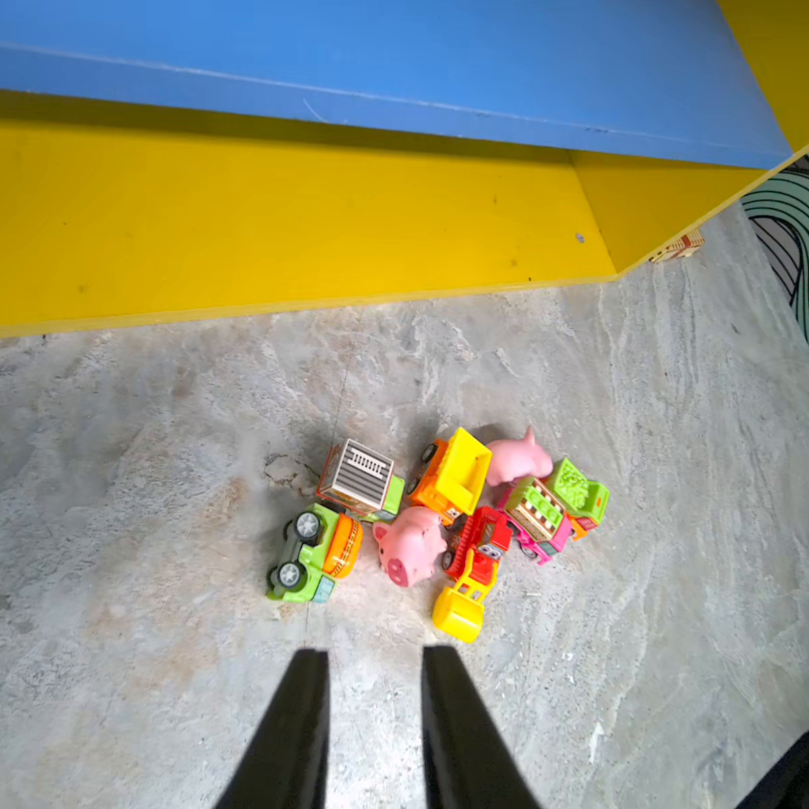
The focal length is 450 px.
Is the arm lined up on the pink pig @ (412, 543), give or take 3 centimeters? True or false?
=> False
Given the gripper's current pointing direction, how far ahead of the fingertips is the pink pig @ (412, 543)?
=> About 11.7 centimeters
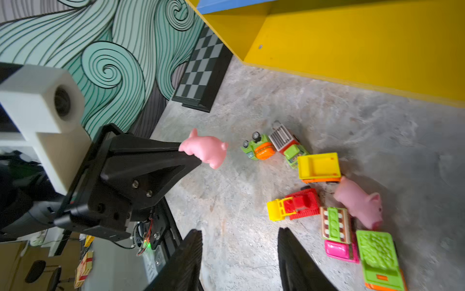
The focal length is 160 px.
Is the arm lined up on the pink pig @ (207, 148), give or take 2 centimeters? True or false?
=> False
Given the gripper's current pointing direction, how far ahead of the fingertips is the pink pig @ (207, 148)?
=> About 7.3 centimeters
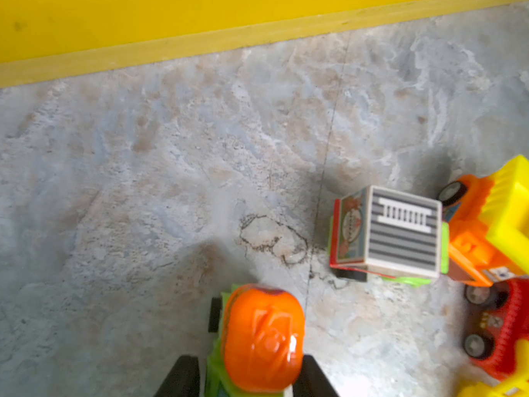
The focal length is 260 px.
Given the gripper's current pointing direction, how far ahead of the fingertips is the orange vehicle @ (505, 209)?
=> About 2.8 centimeters
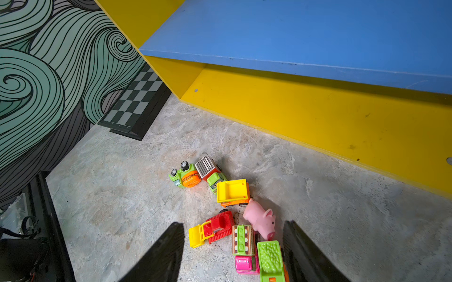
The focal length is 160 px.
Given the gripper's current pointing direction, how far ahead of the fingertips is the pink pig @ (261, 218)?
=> About 6.9 centimeters
